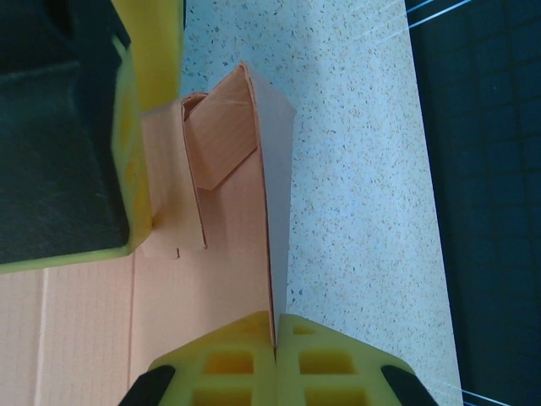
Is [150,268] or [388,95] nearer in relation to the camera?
[150,268]

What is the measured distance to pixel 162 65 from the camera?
0.124 meters

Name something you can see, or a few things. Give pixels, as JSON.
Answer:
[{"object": "paper box", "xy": [275, 194]}]

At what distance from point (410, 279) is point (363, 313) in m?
0.094

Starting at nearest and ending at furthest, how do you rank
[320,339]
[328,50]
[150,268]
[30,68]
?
1. [30,68]
2. [320,339]
3. [150,268]
4. [328,50]

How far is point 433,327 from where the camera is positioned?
400 mm

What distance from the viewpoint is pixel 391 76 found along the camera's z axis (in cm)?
36.0

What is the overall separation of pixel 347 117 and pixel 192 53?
0.155m

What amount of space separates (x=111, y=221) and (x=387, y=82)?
1.176ft

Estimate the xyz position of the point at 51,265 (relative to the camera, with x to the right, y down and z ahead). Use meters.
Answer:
(-0.046, 0.012, 0.069)

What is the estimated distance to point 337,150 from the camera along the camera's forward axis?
29.2 cm

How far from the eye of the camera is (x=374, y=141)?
0.332 metres

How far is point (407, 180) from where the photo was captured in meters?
0.373

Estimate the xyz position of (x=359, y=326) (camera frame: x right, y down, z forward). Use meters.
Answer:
(0.081, 0.110, 0.303)

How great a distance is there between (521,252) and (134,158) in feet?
1.479

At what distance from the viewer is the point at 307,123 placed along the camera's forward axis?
0.880 feet

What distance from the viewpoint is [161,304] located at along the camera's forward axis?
0.151 m

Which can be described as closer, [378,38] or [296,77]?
[296,77]
